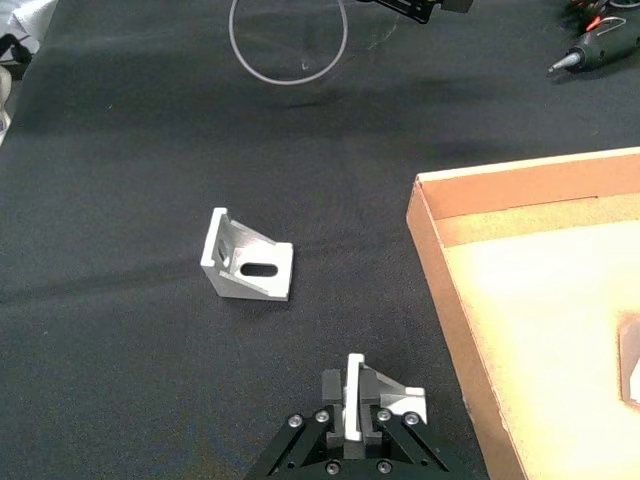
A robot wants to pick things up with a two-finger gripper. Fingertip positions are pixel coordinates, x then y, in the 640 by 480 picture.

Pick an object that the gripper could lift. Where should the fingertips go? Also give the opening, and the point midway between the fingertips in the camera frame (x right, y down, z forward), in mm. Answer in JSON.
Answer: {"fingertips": [[230, 326], [249, 212]], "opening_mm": 73, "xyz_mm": [-44, 13, 223]}

